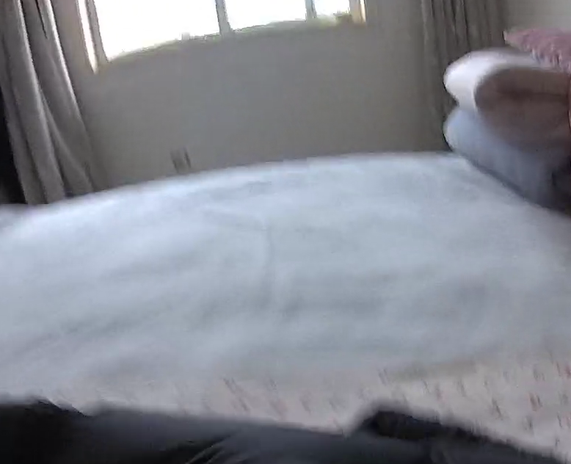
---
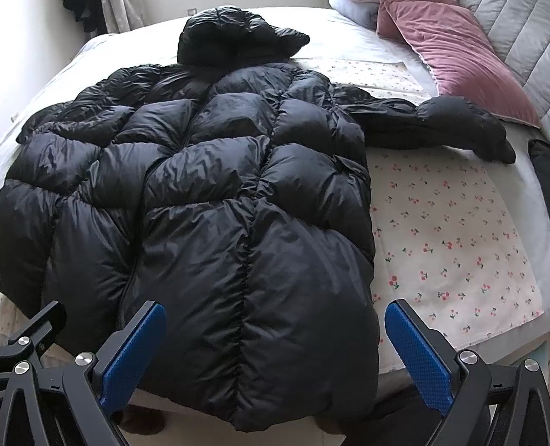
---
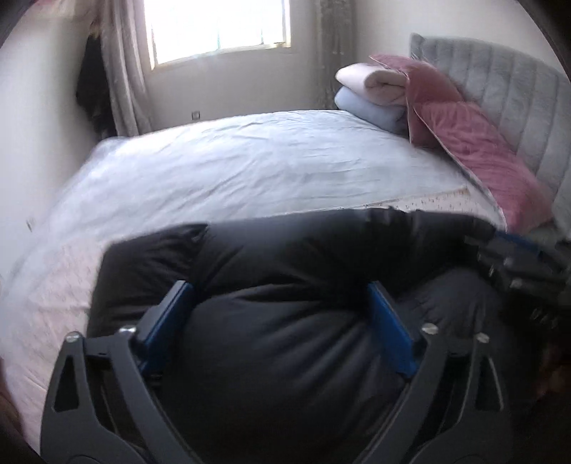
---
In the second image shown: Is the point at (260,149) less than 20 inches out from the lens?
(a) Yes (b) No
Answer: a
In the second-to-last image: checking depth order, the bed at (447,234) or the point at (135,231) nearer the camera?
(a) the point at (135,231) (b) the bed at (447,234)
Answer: a
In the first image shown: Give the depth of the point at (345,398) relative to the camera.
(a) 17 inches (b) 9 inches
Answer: a
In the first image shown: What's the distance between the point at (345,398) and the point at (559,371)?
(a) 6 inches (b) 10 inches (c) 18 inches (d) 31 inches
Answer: b
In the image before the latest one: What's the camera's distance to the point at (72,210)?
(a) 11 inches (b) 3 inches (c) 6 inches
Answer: a
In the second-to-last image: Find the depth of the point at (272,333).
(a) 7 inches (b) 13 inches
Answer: a
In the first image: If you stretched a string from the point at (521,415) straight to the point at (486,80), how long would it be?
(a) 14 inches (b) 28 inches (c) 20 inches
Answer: b
